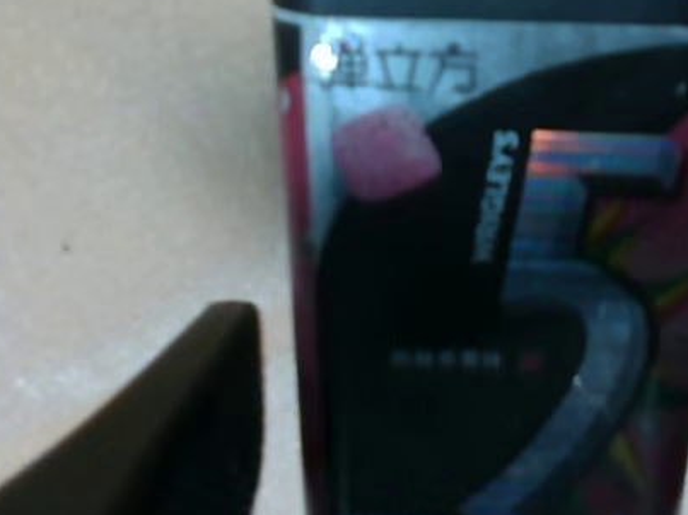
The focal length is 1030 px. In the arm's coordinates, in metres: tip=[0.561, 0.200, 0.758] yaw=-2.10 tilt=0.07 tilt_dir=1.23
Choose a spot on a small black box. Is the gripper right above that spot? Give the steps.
Small black box: at (502, 219)
Where the gripper would land: (479, 372)
Error right in the image ≈ 0.003 m
Error up in the image ≈ 0.028 m
Image right, in the arm's axes = (cos(yaw), sin(yaw)) = (cos(-2.10), sin(-2.10)) = (-0.505, -0.863)
Image up, in the arm's axes = (-sin(yaw), cos(yaw)) = (0.863, -0.505)
Move = error right × image right + error up × image up = 0.003 × (-0.505, -0.863) + 0.028 × (0.863, -0.505) = (0.023, -0.017) m
Target = tip + move = (0.561, 0.200) + (0.023, -0.017) = (0.584, 0.183) m
Length of the move = √(0.023² + (-0.017)²) = 0.029 m
Lined up (within 0.02 m)? 0.029 ≥ 0.02, so no
